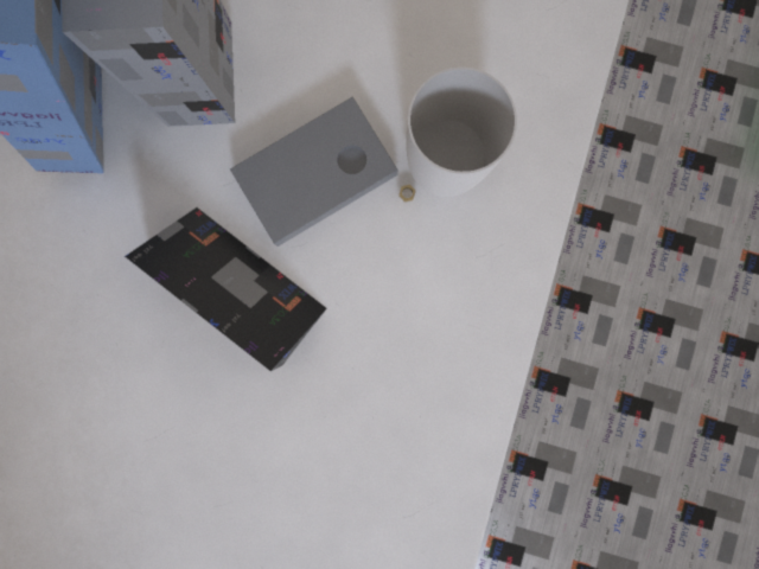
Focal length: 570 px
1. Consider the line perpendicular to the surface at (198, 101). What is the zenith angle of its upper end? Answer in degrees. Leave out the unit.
90
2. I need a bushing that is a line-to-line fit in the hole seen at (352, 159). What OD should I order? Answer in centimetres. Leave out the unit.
2
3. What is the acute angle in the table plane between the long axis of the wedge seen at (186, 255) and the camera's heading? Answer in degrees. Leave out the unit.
49
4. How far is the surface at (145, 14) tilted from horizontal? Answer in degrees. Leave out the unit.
0
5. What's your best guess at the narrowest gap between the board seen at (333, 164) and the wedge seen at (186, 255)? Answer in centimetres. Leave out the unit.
1
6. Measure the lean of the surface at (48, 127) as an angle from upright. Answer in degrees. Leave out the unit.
0
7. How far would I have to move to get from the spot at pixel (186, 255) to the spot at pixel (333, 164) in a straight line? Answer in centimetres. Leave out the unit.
11
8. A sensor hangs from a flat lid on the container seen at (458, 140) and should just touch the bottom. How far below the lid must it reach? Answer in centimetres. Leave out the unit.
7
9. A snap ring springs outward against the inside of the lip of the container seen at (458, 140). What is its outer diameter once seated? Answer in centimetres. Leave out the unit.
5
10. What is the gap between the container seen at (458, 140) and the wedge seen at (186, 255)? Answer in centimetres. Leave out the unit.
10
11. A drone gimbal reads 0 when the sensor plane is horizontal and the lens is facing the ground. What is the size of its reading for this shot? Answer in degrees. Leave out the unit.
3
